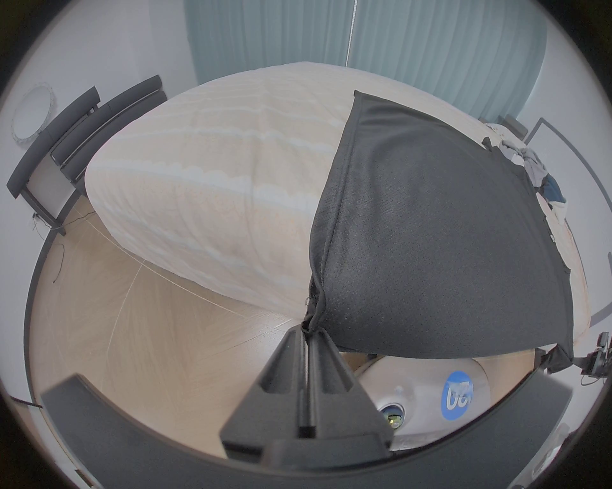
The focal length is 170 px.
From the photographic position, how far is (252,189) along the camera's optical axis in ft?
0.405

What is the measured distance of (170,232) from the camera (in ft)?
0.497

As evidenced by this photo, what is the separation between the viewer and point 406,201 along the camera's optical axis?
0.127 metres

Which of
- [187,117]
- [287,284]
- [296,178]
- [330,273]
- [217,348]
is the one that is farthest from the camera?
[217,348]

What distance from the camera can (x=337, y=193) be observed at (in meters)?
0.122

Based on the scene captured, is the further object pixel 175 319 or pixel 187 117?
pixel 175 319

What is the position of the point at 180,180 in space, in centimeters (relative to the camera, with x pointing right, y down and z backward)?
(-11.7, -6.0, -12.8)

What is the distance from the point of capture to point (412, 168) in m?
0.140

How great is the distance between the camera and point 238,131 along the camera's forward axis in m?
0.161

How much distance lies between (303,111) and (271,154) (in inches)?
5.09

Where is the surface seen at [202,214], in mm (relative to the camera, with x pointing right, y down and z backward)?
(-88, -26, -129)

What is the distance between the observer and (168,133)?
16.8 centimetres

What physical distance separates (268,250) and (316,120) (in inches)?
7.14

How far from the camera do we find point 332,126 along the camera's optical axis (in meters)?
0.179

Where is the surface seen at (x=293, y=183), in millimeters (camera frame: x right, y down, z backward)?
(-9, -48, -125)

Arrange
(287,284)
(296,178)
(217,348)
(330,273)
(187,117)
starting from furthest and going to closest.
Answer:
(217,348) > (187,117) > (287,284) > (296,178) > (330,273)

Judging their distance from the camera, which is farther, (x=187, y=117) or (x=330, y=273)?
(x=187, y=117)

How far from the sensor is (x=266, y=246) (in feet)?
0.417

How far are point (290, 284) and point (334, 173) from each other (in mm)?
105

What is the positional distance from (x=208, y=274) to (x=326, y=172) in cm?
19.3

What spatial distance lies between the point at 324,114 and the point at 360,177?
0.147 metres

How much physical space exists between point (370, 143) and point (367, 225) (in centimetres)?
10.0
